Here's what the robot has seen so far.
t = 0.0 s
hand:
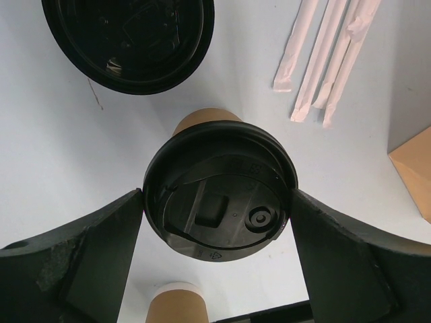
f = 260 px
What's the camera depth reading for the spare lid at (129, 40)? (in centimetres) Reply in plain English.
The z-distance from the camera to the spare lid at (129, 40) is 16.2 cm.
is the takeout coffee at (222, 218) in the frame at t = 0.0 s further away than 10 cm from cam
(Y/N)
Y.
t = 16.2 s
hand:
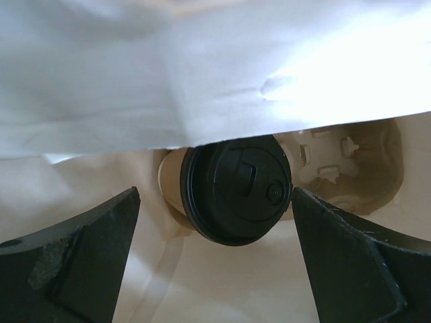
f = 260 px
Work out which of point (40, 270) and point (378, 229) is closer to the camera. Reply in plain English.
When point (40, 270) and point (378, 229) are compared by distance to the camera, the closer is point (40, 270).
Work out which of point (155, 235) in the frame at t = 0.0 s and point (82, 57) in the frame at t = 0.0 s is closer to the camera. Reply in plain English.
Between point (155, 235) in the frame at t = 0.0 s and point (82, 57) in the frame at t = 0.0 s, the lens is nearest to point (82, 57) in the frame at t = 0.0 s.
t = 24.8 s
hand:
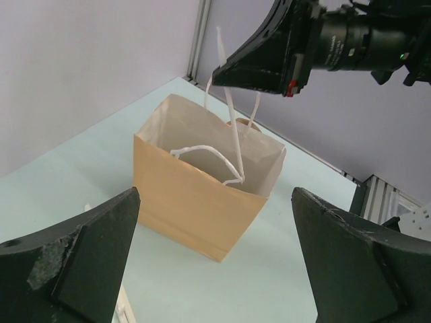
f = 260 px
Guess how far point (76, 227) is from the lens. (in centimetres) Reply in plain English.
From the viewpoint of this photo, point (76, 227) is 9.1 cm away.
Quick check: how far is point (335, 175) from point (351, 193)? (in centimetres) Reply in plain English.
As the crow flies, point (335, 175) to point (351, 193) is 7.0 cm.
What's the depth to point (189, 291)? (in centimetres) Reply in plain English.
Point (189, 291) is at a depth of 50.6 cm.
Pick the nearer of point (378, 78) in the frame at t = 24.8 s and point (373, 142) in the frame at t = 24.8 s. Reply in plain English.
Looking at point (378, 78) in the frame at t = 24.8 s and point (373, 142) in the frame at t = 24.8 s, what sits nearer the lens is point (378, 78) in the frame at t = 24.8 s.
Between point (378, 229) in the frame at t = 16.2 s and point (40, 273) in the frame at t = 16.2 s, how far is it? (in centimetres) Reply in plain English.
The actual distance between point (40, 273) in the frame at t = 16.2 s and point (378, 229) in the frame at t = 16.2 s is close to 10.3 cm.
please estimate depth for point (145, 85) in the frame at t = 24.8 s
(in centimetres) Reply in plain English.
The range from the camera to point (145, 85) in the frame at t = 24.8 s is 80.8 cm.
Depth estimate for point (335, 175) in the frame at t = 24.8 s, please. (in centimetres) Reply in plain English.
From where the picture was taken, point (335, 175) in the frame at t = 24.8 s is about 82.1 cm away.
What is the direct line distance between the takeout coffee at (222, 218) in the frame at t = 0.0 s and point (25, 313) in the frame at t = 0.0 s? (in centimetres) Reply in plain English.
A string stretched from the takeout coffee at (222, 218) in the frame at t = 0.0 s to point (25, 313) in the frame at t = 0.0 s would measure 9.1 cm.
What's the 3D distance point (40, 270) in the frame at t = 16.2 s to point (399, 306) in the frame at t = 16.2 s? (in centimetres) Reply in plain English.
The vector from point (40, 270) in the frame at t = 16.2 s to point (399, 306) in the frame at t = 16.2 s has a length of 9.2 cm.
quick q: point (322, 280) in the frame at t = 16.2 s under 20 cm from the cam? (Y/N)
Y.
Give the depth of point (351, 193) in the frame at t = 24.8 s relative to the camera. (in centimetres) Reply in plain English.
The camera is separated from point (351, 193) in the frame at t = 24.8 s by 78.8 cm.
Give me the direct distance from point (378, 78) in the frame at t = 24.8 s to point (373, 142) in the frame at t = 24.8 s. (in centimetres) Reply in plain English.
From point (378, 78) in the frame at t = 24.8 s to point (373, 142) in the frame at t = 24.8 s it is 57.0 cm.
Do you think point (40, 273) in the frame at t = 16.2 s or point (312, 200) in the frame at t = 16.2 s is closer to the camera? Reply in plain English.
In the comparison between point (40, 273) in the frame at t = 16.2 s and point (312, 200) in the frame at t = 16.2 s, the closer to the camera is point (40, 273) in the frame at t = 16.2 s.
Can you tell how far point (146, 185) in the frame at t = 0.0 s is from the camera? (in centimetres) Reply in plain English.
Point (146, 185) in the frame at t = 0.0 s lies at roughly 14.4 cm from the camera.
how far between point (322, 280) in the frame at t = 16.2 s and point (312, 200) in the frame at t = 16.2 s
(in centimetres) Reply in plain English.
The vector from point (322, 280) in the frame at t = 16.2 s to point (312, 200) in the frame at t = 16.2 s has a length of 3.4 cm.
